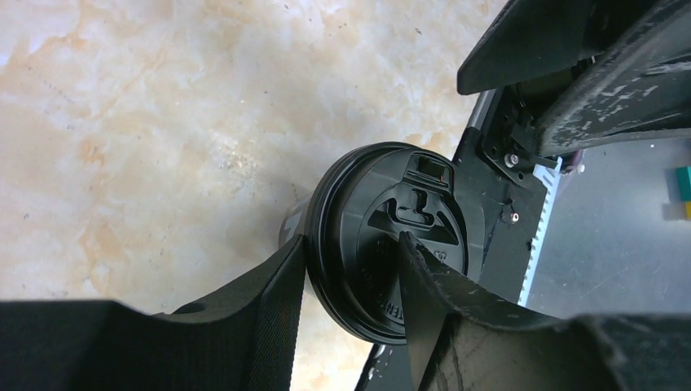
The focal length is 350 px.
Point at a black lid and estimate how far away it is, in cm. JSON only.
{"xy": [382, 195], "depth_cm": 14.4}
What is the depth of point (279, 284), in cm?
9.4
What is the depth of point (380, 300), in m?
0.14
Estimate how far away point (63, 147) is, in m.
0.18
